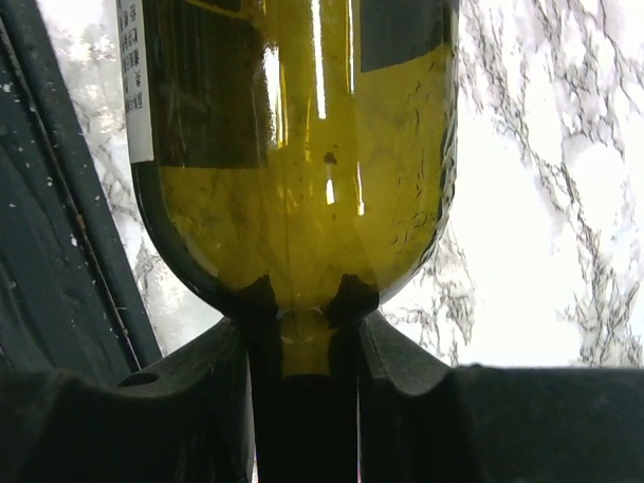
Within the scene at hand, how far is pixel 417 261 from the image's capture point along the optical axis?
8.6 cm

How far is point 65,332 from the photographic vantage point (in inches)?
9.85

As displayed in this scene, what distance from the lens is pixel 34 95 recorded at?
0.743ft

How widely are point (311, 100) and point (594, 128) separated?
1.020 feet

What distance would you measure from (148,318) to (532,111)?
0.29 meters

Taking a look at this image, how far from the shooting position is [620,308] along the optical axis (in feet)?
1.09

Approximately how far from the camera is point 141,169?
0.261 feet

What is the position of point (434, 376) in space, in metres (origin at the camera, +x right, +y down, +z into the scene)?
(0.020, 0.024, 0.072)

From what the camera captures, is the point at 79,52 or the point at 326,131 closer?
the point at 326,131

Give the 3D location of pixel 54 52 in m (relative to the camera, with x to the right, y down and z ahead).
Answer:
(-0.145, -0.102, 0.224)

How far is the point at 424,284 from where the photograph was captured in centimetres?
29.2

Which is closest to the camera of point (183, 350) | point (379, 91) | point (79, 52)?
point (379, 91)

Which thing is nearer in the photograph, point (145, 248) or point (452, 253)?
point (145, 248)

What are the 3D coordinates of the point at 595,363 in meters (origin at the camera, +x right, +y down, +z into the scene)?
(0.228, 0.101, 0.338)

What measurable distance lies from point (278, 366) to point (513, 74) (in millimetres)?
272

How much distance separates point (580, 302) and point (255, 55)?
0.34 m

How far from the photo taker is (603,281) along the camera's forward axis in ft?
1.06

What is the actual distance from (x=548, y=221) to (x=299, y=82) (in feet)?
0.96

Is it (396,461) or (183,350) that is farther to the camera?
(183,350)

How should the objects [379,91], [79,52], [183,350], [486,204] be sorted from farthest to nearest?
[486,204], [79,52], [183,350], [379,91]

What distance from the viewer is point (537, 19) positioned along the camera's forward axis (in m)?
0.27

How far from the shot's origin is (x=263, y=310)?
0.08 m

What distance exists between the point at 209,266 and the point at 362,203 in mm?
31
